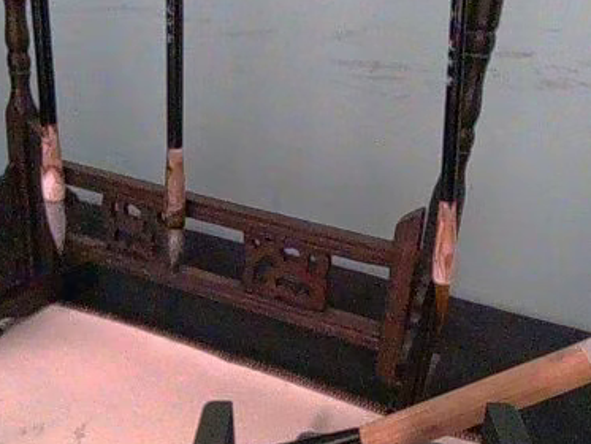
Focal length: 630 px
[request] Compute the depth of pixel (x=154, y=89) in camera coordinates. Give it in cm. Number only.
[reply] 52.5
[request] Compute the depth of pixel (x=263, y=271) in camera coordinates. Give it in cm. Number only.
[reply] 33.8
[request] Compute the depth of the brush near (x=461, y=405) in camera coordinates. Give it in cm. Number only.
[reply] 21.4
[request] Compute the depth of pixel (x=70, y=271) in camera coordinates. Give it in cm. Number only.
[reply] 45.9
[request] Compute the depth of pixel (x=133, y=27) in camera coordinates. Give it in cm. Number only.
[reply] 51.2
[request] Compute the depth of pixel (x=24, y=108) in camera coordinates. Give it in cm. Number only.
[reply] 36.4
